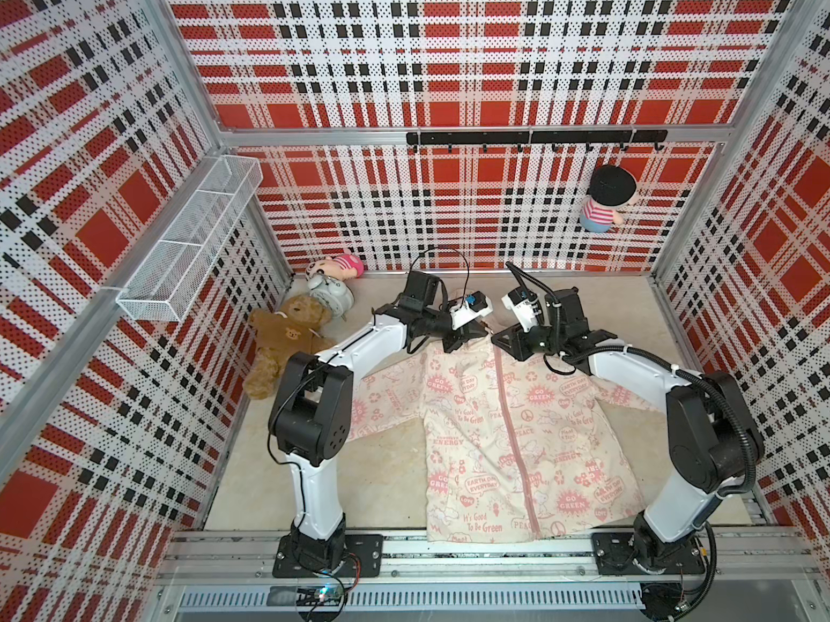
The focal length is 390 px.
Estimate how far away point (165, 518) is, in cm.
75.9
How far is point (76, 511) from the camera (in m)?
0.583
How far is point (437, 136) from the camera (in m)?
0.905
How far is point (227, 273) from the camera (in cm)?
97.7
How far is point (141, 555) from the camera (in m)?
0.698
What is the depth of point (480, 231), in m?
1.185
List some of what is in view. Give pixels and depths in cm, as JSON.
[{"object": "white wire mesh basket", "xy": [164, 285], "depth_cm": 69.7}, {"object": "black-haired striped doll", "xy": [611, 186], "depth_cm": 94.2}]
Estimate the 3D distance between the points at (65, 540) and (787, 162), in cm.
140.1
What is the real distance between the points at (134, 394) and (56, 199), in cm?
33.3
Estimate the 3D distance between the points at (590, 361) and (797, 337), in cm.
45.7
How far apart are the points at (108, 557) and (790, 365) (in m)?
1.274
